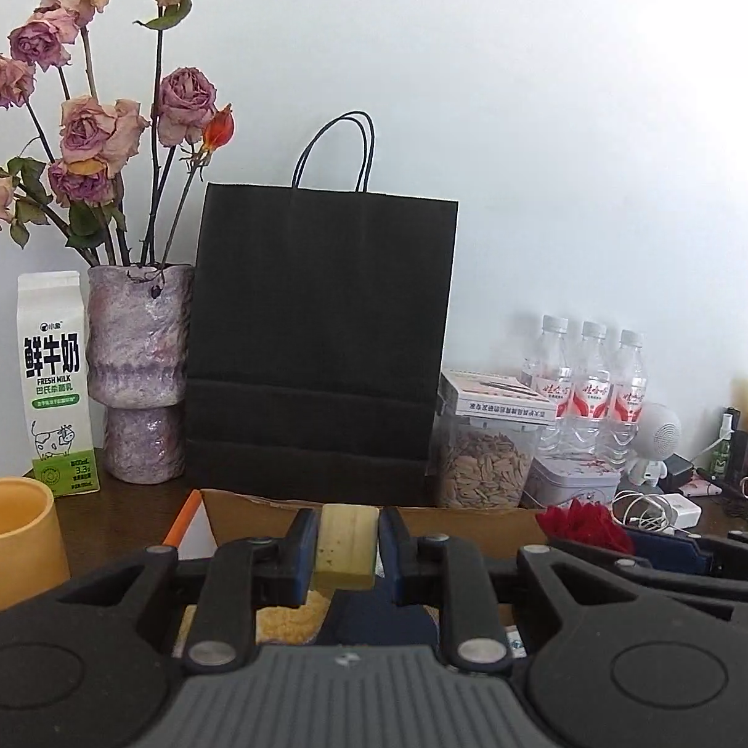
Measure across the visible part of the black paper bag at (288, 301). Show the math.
Real size ~ 24.8 cm
Edges: (194, 292), (445, 318)
Size in pixels = sqrt((445 - 194)**2 + (318 - 292)**2) = 252 px
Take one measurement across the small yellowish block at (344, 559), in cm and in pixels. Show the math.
Real size ~ 2.6 cm
Edges: (342, 590), (349, 505)
Size in pixels = sqrt((349 - 342)**2 + (590 - 505)**2) = 85 px
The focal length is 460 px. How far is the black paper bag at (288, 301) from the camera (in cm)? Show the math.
Distance from the camera = focal length * real size / size in pixels = 460 * 24.8 / 252 = 45.3 cm
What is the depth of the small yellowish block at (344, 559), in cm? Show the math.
Distance from the camera = focal length * real size / size in pixels = 460 * 2.6 / 85 = 14.1 cm
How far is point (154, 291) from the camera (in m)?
0.412
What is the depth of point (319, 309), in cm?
43.9
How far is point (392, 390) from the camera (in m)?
0.454
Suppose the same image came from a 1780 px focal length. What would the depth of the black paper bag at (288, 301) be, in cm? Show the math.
Distance from the camera = focal length * real size / size in pixels = 1780 * 24.8 / 252 = 175.2 cm
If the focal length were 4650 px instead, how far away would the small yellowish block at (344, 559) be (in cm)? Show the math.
Distance from the camera = focal length * real size / size in pixels = 4650 * 2.6 / 85 = 142.2 cm
